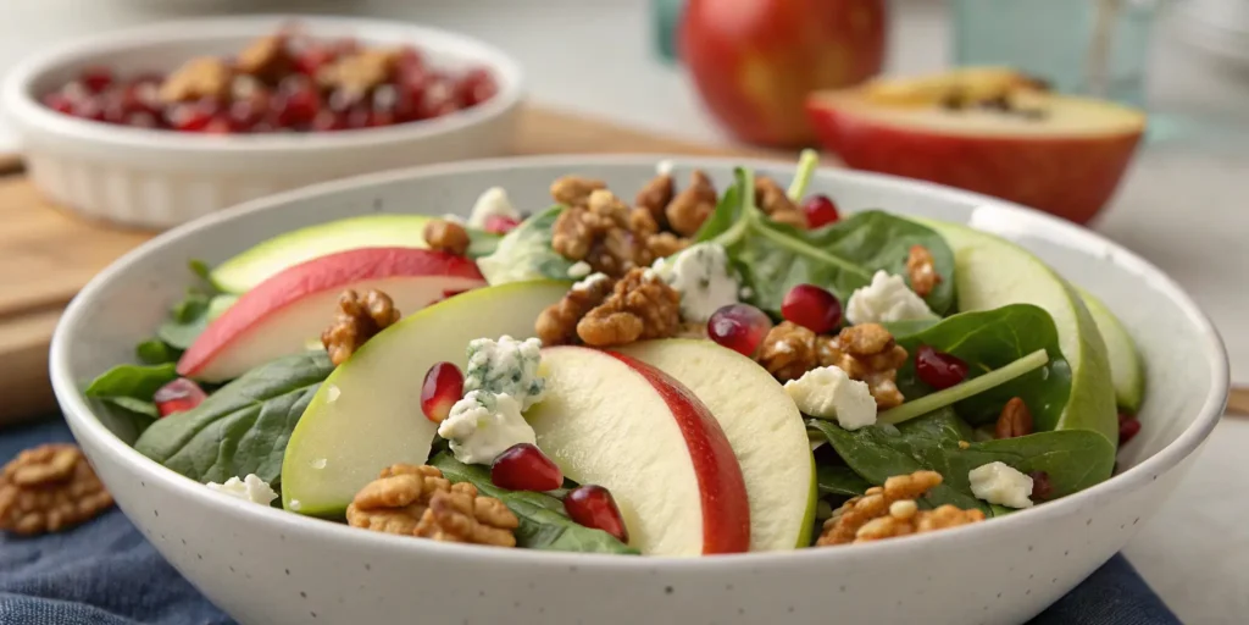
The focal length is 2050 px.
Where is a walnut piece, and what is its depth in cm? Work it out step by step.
Position in the image: (431, 508)
Edges: (356, 493), (518, 524)
Apparent size = √((518 − 356)² + (524 − 493)²) = 165 px
True size ≈ 2.7 cm
Depth = focal length × true size ÷ apparent size = 2050 × 2.7 ÷ 165 = 33.5 cm
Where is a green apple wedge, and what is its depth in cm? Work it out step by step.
Position in the image: (328, 244)
Edges: (209, 274), (497, 237)
Apparent size = √((497 − 209)² + (274 − 237)²) = 290 px
True size ≈ 6.1 cm
Depth = focal length × true size ÷ apparent size = 2050 × 6.1 ÷ 290 = 43.1 cm
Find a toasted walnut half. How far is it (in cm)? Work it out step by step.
Position in the image: (357, 322)
Edges: (327, 352), (388, 296)
Apparent size = √((388 − 327)² + (352 − 296)²) = 83 px
True size ≈ 1.5 cm
Depth = focal length × true size ÷ apparent size = 2050 × 1.5 ÷ 83 = 37.0 cm
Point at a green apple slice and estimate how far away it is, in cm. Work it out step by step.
Position in the image: (393, 396)
Edges: (282, 498), (544, 280)
Apparent size = √((544 − 282)² + (498 − 280)²) = 341 px
True size ≈ 6.0 cm
Depth = focal length × true size ÷ apparent size = 2050 × 6.0 ÷ 341 = 36.1 cm
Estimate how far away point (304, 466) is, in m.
0.351
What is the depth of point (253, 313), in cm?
39.6
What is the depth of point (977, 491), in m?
0.357
